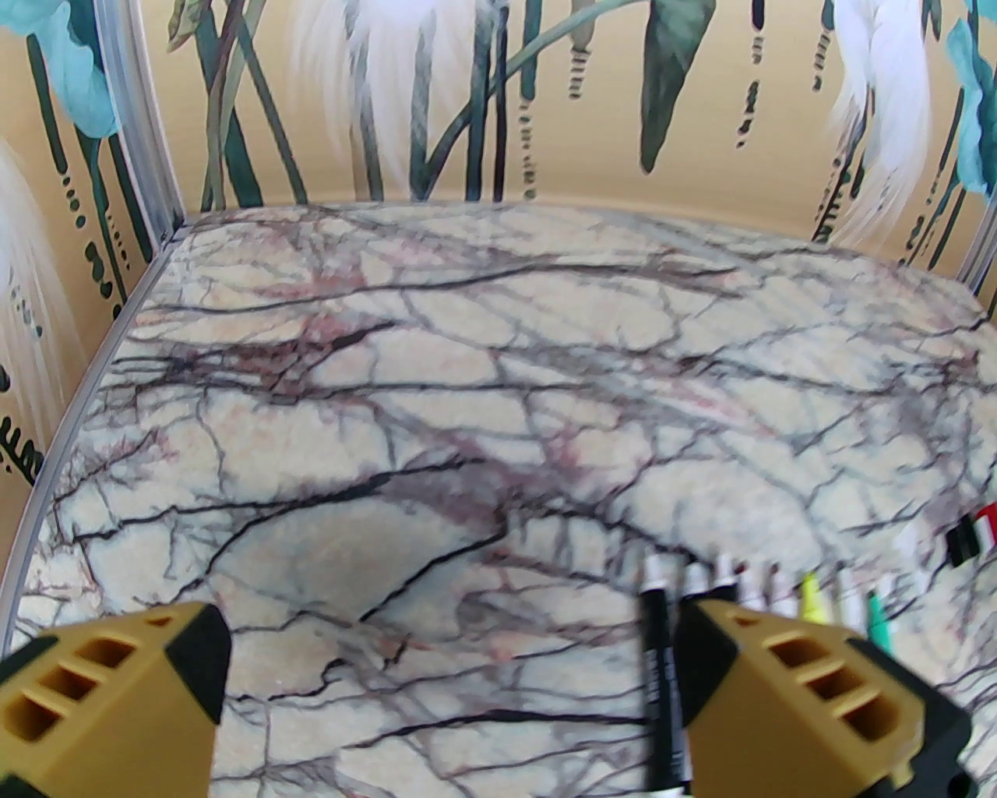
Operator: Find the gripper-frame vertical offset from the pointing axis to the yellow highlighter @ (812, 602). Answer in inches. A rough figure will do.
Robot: Go 5 in down.
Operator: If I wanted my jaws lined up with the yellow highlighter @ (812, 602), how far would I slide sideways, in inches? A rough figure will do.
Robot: About 8 in right, I think.
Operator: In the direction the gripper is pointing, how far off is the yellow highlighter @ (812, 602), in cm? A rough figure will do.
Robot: Approximately 6 cm.
